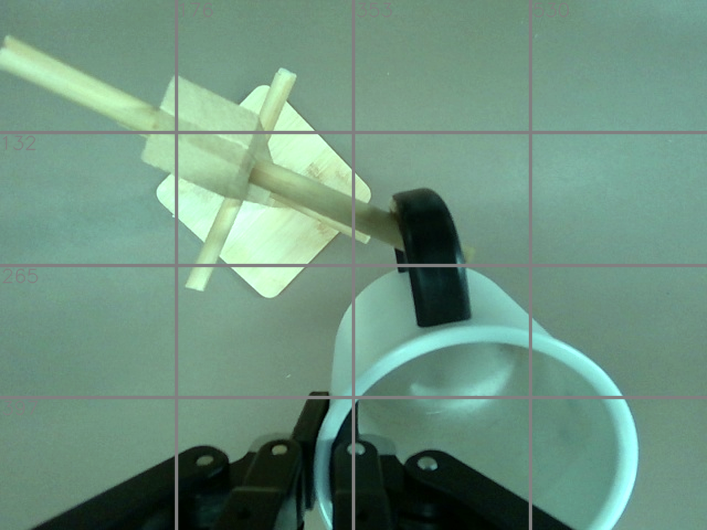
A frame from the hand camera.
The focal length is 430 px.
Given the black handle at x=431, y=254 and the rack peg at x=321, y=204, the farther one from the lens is the rack peg.
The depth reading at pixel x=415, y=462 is 11.1 centimetres.
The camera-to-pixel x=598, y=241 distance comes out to 51.4 centimetres.
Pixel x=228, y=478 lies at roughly 11.0 centimetres from the camera.
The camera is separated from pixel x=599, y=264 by 51.8 centimetres.
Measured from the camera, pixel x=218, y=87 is 42.9 centimetres away.
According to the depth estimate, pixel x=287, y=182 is 16.4 centimetres from the camera.
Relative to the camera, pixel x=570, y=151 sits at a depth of 49.6 centimetres.
